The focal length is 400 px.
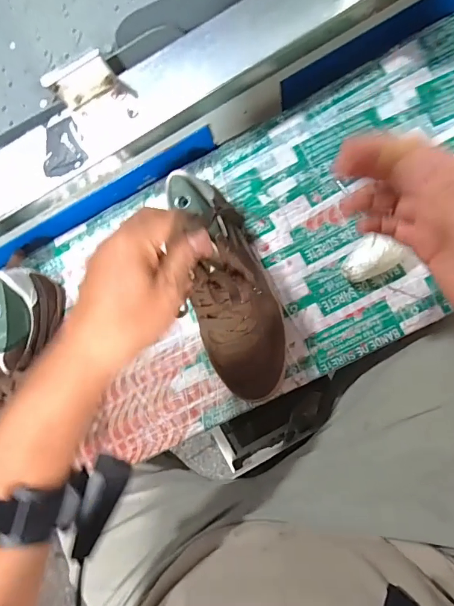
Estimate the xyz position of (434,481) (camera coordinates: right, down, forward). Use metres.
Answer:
(0.212, 0.183, 0.411)

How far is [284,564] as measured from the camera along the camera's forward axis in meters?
0.348

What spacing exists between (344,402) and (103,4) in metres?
0.602

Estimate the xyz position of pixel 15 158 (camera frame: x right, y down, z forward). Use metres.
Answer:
(-0.248, -0.170, 0.473)

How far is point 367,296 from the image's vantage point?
48.2 cm

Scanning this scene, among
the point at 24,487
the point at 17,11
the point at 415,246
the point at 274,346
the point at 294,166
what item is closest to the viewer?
the point at 24,487

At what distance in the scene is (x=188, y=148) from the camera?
53.3 centimetres

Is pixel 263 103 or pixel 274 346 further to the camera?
pixel 263 103

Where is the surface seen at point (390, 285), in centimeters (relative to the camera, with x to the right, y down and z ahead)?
(19.5, -2.1, 48.0)

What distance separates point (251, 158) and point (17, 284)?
32.0 centimetres

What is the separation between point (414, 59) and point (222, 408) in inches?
19.16

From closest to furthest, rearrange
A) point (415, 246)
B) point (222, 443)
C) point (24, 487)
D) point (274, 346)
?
point (24, 487), point (415, 246), point (274, 346), point (222, 443)

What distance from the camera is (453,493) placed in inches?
15.77

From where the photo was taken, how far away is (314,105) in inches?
19.96

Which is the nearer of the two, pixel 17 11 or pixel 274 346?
pixel 274 346

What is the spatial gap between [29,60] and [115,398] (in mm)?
482

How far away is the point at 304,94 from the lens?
20.14 inches

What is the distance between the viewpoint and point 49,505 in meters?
0.269

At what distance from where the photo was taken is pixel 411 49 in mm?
492

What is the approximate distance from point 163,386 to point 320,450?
209 millimetres

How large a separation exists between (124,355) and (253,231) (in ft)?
0.934

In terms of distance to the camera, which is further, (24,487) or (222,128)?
(222,128)

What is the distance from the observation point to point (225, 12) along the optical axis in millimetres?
464
